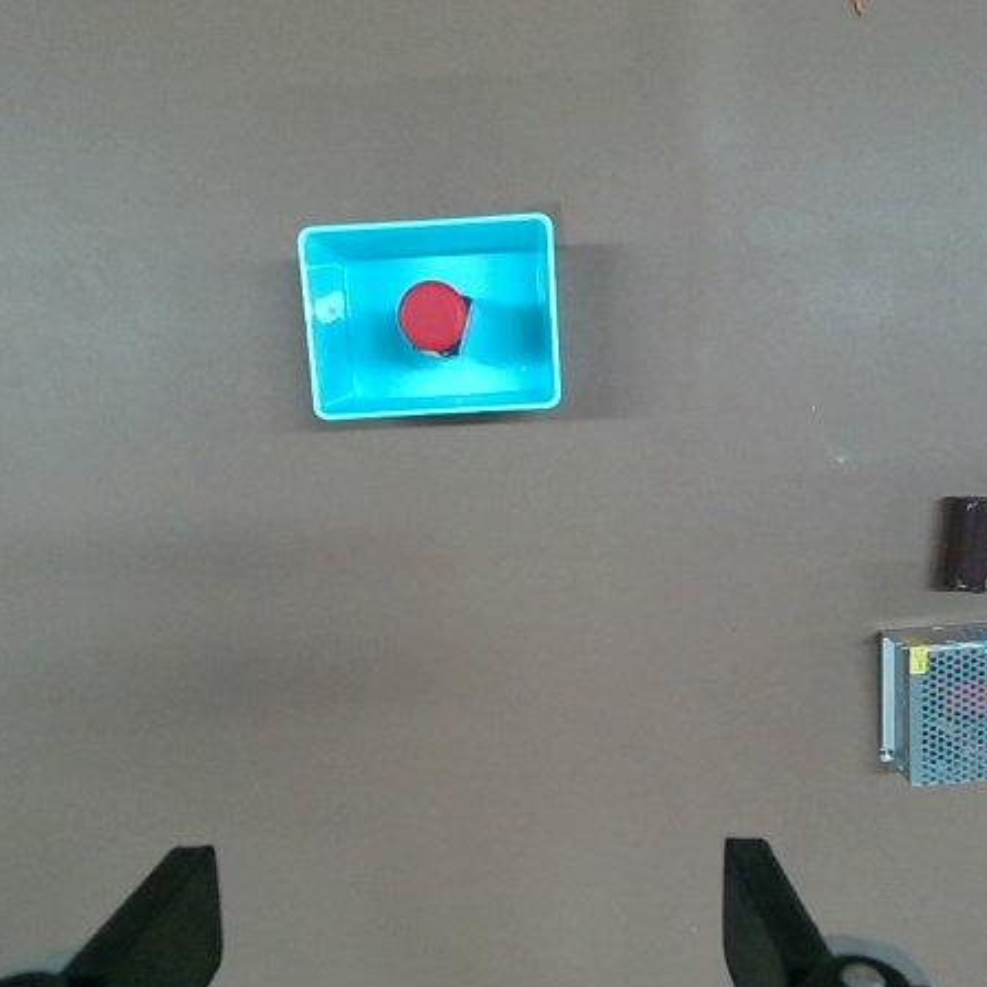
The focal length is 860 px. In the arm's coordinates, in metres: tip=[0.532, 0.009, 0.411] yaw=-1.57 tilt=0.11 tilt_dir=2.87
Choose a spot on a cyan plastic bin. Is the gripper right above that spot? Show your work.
Cyan plastic bin: pixel (369, 374)
Where the gripper would land: (533, 512)
Offset right in the image: about -0.105 m
Offset up in the image: about 0.093 m
Image right, in the arm's axes = (cos(yaw), sin(yaw)) = (cos(-1.57), sin(-1.57)) = (0.001, -1.000)
Image up, in the arm's axes = (-sin(yaw), cos(yaw)) = (1.000, 0.001)
Move = offset right * image right + offset up * image up = -0.105 * (0.001, -1.000) + 0.093 * (1.000, 0.001) = (0.093, 0.105) m
Target = tip + move = (0.532, 0.009) + (0.093, 0.105) = (0.625, 0.114) m
Length of the move = sqrt(0.093^2 + 0.105^2) = 0.140 m
Lined up (within 0.02 m)? 0.140 >= 0.02, so no
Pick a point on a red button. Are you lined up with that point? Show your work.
Red button: pixel (431, 310)
Where the gripper would land: (533, 512)
Offset right in the image: about -0.052 m
Offset up in the image: about 0.128 m
Image right, in the arm's axes = (cos(yaw), sin(yaw)) = (cos(-1.57), sin(-1.57)) = (0.001, -1.000)
Image up, in the arm's axes = (-sin(yaw), cos(yaw)) = (1.000, 0.001)
Move = offset right * image right + offset up * image up = -0.052 * (0.001, -1.000) + 0.128 * (1.000, 0.001) = (0.128, 0.052) m
Target = tip + move = (0.532, 0.009) + (0.128, 0.052) = (0.660, 0.061) m
Length of the move = sqrt(0.128^2 + 0.052^2) = 0.138 m
Lined up (within 0.02 m)? 0.138 >= 0.02, so no
